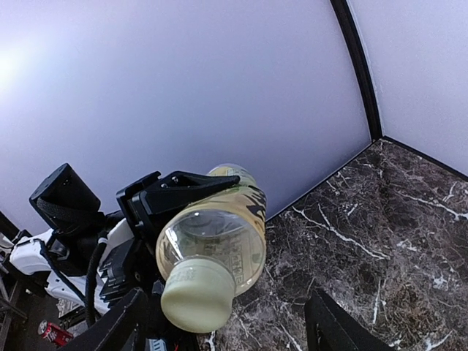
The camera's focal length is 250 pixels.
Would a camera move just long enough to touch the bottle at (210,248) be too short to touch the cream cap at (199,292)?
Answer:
No.
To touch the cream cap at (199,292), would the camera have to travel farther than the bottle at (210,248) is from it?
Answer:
No.
